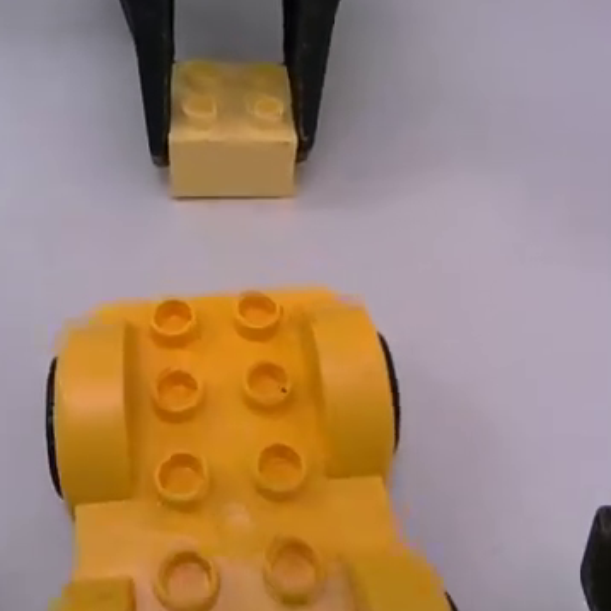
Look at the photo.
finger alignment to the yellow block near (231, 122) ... 0.007 m left; 0.040 m up
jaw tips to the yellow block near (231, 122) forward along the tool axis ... 0.105 m
